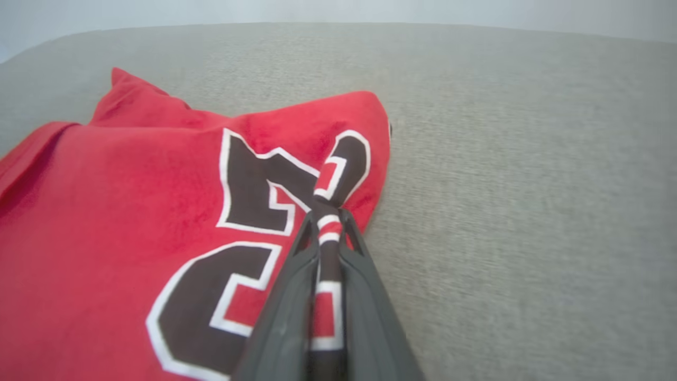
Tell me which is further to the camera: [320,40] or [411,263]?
[320,40]

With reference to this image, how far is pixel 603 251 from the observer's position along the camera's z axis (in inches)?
4.34

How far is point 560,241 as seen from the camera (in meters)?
0.11

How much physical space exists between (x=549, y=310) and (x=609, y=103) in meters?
0.17

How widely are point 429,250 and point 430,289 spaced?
1.7cm

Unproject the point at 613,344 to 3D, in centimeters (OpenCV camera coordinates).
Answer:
(10.4, 5.9, 9.1)

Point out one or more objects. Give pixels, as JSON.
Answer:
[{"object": "garment", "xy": [116, 223]}]

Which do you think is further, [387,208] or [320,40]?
[320,40]

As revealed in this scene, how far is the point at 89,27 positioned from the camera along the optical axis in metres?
0.60

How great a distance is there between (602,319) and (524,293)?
0.03 m

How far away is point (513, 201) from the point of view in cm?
12.7

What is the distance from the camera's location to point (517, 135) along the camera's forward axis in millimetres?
154

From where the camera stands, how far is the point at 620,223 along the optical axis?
0.383 feet

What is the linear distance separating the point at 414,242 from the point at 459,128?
0.08 m

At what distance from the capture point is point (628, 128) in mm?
154

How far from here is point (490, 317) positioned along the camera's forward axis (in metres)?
0.10

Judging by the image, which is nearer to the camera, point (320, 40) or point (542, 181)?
point (542, 181)

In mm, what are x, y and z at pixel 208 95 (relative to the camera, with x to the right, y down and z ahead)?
(-101, -74, 202)
